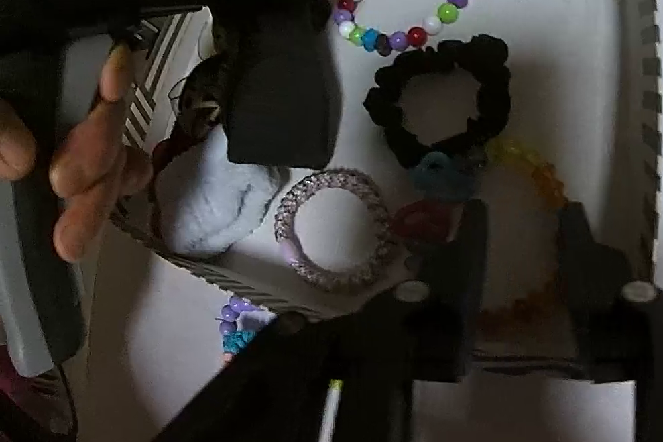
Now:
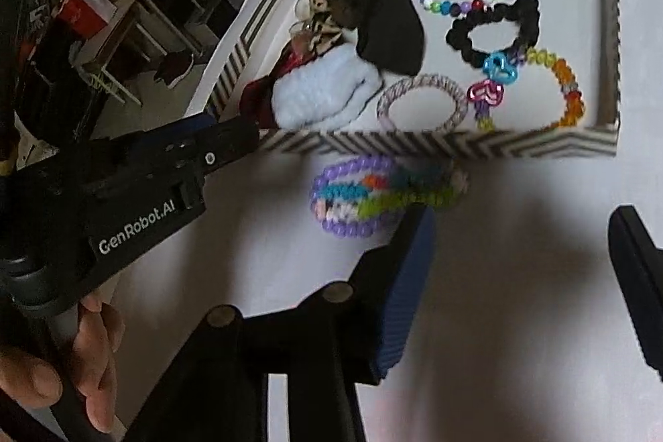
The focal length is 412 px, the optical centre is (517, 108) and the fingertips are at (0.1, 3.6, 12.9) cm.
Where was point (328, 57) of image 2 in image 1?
[207, 145]
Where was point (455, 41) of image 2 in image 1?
[379, 111]
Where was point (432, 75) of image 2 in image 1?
[347, 171]
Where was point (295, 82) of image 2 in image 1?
[175, 181]
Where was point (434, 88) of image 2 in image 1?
[350, 196]
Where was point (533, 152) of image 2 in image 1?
[503, 366]
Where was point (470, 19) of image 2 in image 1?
[402, 67]
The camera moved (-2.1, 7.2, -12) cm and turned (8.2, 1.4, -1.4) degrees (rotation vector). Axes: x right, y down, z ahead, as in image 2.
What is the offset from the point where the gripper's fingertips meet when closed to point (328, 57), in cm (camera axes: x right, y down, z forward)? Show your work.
Same point in image 1: (207, 145)
Lens distortion: too large to triangulate
Depth ≈ 27.0 cm
Right of the camera ≈ -13.5 cm
Down from the camera ≈ -3.6 cm
Offset = (right, down, depth) − fingertips = (-13.5, -3.6, 27.0) − (0.1, 3.6, 12.9) = (-13.6, -7.2, 14.1) cm
Between the fingers? no
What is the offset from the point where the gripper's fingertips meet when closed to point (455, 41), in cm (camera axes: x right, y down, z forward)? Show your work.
Same point in image 1: (379, 111)
Lens distortion: small
With the camera's turn undone = (379, 111) rotated by (-8.2, -1.4, 1.4) degrees = (365, 167)
Parallax in y = 167 − 41 = 126 px
Pixels from centre = 167 − 108 = 59 px
Depth = (focal length × move down − pixels from centre × move ahead) / parallax = (412 × 7.2 − 59 × (-12)) / 126 = (2966.4 − (-708)) / 126 = 3674.4 / 126 = 29.2 cm
Right of the camera = (x − centre x) × depth / focal length = (455 − 517) × 29.2 / 412 = -4.4 cm
Down from the camera = (y − centre y) × depth / focal length = (41 − 108) × 29.2 / 412 = -4.7 cm
Offset = (right, down, depth) − fingertips = (-4.4, -4.7, 29.2) − (0.1, 3.6, 12.9) = (-4.5, -8.3, 16.3) cm
Between the fingers? no
